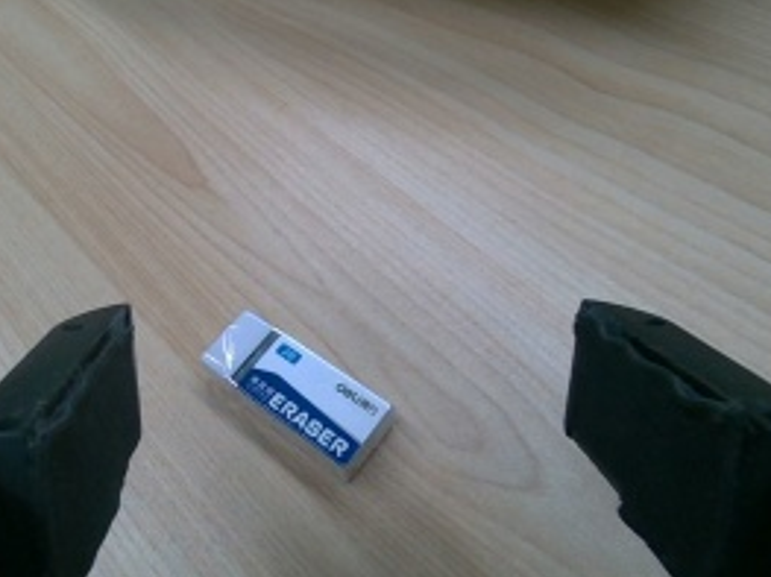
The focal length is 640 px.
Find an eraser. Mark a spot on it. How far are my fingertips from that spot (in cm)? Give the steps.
Where the fingertips would meet: at (348, 332), depth ≈ 11.2 cm
Eraser: at (335, 417), depth ≈ 13.6 cm
Ahead = object depth - fingertip depth = 13.6 - 11.2 = 2.4 cm
Right of the fingertips ≈ -0.1 cm
Down from the fingertips ≈ 1.9 cm
Total distance = √(ahead² + right² + down²) = √(2.4² + (-0.1)² + 1.9²) = 3.1 cm
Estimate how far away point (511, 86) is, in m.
0.196
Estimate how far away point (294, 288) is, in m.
0.166
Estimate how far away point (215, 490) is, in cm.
14.1
